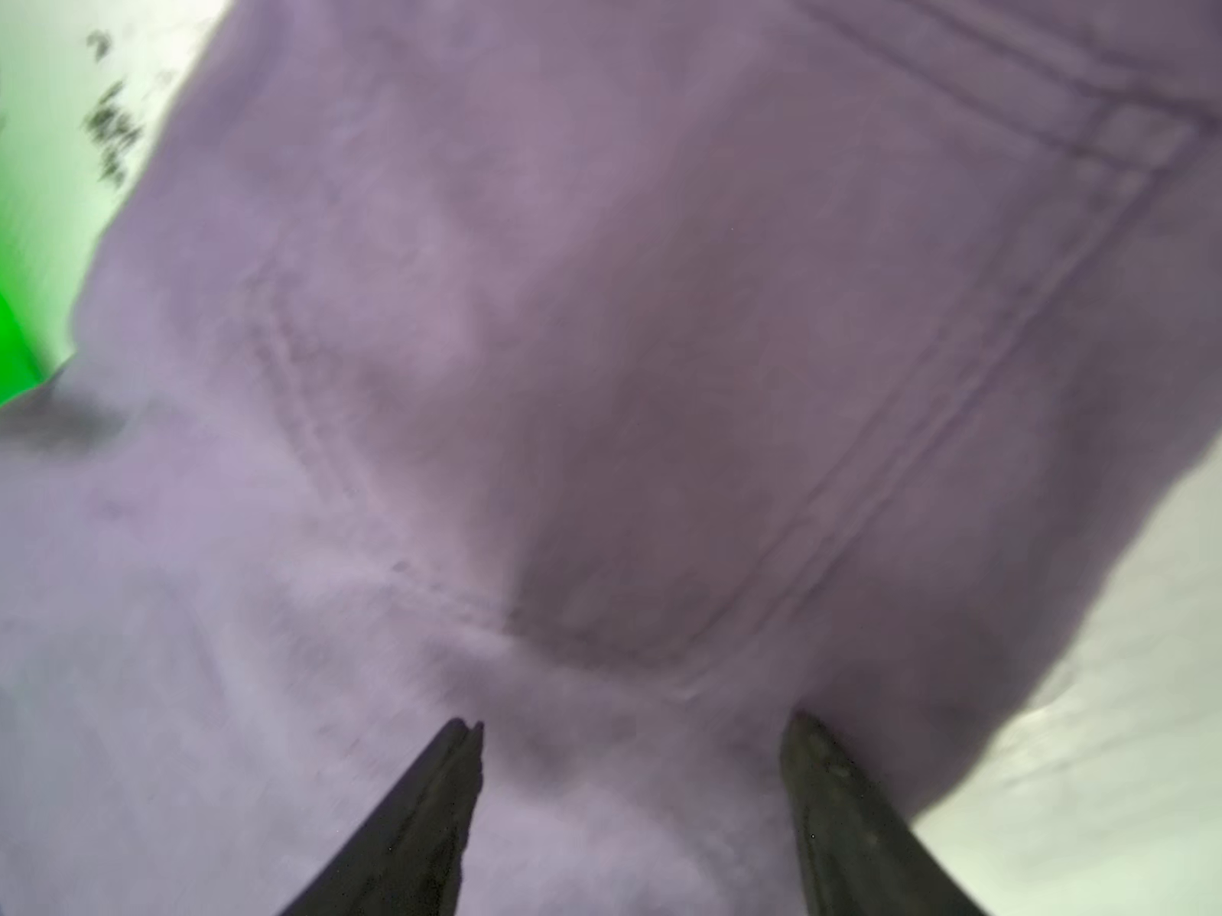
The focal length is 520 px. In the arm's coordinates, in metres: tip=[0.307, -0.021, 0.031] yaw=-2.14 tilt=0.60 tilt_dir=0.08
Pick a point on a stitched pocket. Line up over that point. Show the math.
Stitched pocket: at (697, 413)
Spot straight below the gripper: (657, 714)
Offset right in the picture ≈ 0.008 m
Offset up in the picture ≈ 0.058 m
Picture right, in the arm's axes = (cos(yaw), sin(yaw)) = (cos(-2.14), sin(-2.14)) = (-0.539, -0.842)
Picture up, in the arm's axes = (-sin(yaw), cos(yaw)) = (0.842, -0.539)
Move = offset right × picture right + offset up × picture up = 0.008 × (-0.539, -0.842) + 0.058 × (0.842, -0.539) = (0.045, -0.038) m
New position = tip + move = (0.307, -0.021) + (0.045, -0.038) = (0.352, -0.059) m
Distance to move = √(0.045² + (-0.038)²) = 0.059 m
Lined up before the move (within 0.02 m)? 0.059 ≥ 0.02, so no
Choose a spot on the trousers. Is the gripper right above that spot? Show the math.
Trousers: at (616, 356)
Spot straight below the gripper: (657, 714)
Offset right in the picture ≈ -0.007 m
Offset up in the picture ≈ 0.068 m
Picture right, in the arm's axes = (cos(yaw), sin(yaw)) = (cos(-2.14), sin(-2.14)) = (-0.539, -0.842)
Picture up, in the arm's axes = (-sin(yaw), cos(yaw)) = (0.842, -0.539)
Move = offset right × picture right + offset up × picture up = -0.007 × (-0.539, -0.842) + 0.068 × (0.842, -0.539) = (0.061, -0.031) m
New position = tip + move = (0.307, -0.021) + (0.061, -0.031) = (0.368, -0.052) m
Distance to move = √(0.061² + (-0.031)²) = 0.068 m
Lined up (within 0.02 m)? 0.068 ≥ 0.02, so no
